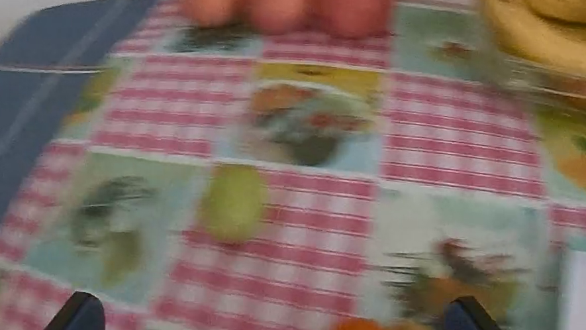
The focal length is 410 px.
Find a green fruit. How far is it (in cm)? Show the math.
Position in the image: (235, 199)
Endpoints: (226, 242), (241, 164)
Size in the image = √((241 − 226)² + (242 − 164)²) = 79 px
Real size ≈ 4.8 cm
Distance from the camera = focal length × real size / size in the image = 410 × 4.8 / 79 = 24.9 cm
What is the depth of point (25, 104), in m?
0.393
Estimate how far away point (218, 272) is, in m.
0.247
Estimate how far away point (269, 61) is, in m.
0.359
